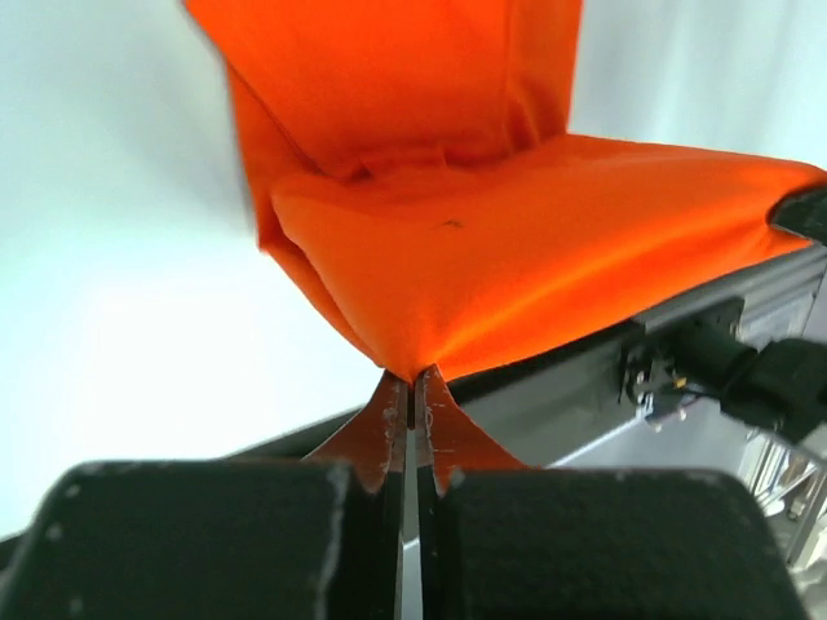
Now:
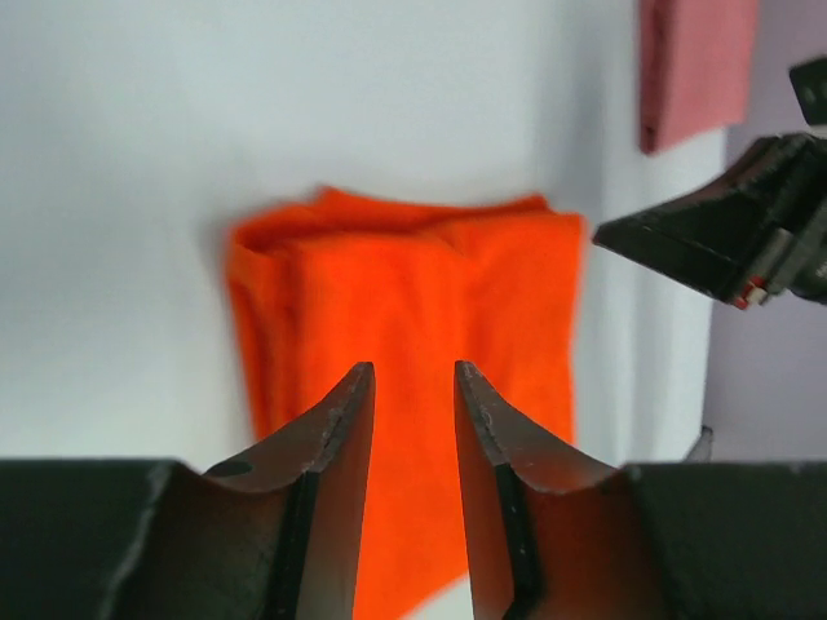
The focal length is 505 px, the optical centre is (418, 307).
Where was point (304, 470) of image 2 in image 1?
on the gripper
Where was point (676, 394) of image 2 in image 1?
[800, 136]
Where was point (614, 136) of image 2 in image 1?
out of view
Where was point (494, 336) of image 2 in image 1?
out of view
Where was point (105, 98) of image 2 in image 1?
out of view
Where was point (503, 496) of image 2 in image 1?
on the gripper
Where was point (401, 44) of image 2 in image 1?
out of view
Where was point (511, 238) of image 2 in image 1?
out of view
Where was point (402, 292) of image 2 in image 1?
out of view
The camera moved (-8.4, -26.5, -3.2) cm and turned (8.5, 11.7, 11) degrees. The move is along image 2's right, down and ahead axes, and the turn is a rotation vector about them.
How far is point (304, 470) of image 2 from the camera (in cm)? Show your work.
Same point in image 1: it moves with the camera, so can't triangulate
Depth ≈ 7.2 cm
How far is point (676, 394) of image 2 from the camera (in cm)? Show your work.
Same point in image 1: (800, 136)
Lens distortion: small
Corrected for the turn = (800, 136) rotated by (-8.5, -11.7, -11) degrees = (621, 180)
Parallax in y = 180 - 394 = -214 px
Pixels from centre = 180 - 307 = -127 px
Depth = (focal length * move down - pixels from centre * move ahead) / parallax = (505 * (-26.5) - (-127) * (-3.2)) / (-214) = (-13382.5 - 406.4) / (-214) = -13788.9 / (-214) = 64.4 cm
